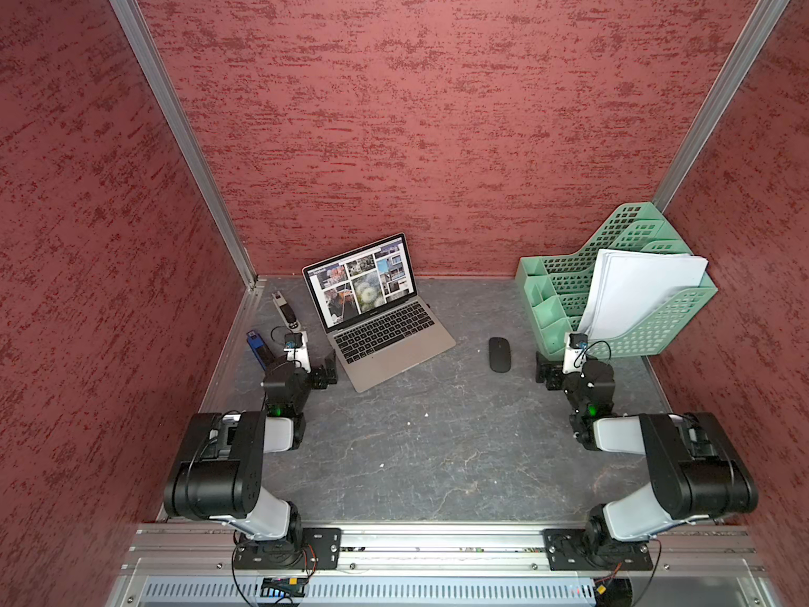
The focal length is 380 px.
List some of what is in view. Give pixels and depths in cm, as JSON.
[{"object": "beige black stapler", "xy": [288, 318], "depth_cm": 106.4}, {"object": "blue black stapler", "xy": [259, 348], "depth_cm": 101.6}]
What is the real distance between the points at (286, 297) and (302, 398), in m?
0.48
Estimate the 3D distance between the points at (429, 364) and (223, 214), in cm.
70.2
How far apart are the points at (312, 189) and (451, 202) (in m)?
0.37
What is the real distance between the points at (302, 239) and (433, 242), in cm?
39.8
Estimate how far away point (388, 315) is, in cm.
112.4
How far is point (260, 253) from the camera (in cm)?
120.3
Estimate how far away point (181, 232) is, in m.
0.91
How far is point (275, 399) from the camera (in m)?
0.72
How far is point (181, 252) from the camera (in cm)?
91.0
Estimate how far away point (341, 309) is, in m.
1.07
